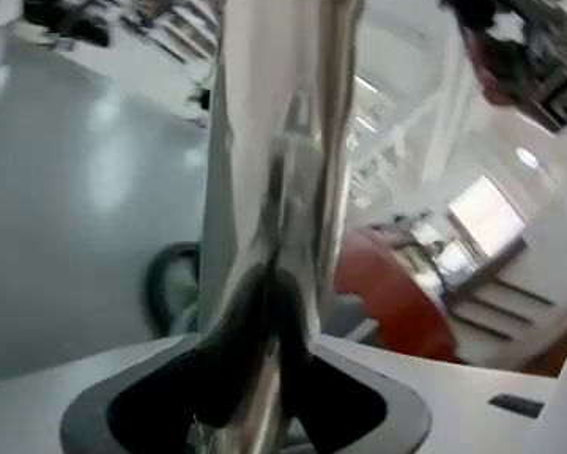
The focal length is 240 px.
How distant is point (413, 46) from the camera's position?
2.62m

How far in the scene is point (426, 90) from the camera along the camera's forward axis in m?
2.78

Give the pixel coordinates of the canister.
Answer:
[396, 286]

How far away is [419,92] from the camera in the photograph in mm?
2818

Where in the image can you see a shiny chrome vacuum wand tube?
[285,49]

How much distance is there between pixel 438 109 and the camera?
325.6cm

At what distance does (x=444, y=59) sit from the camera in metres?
2.24

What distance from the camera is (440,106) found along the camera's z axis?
3.13m
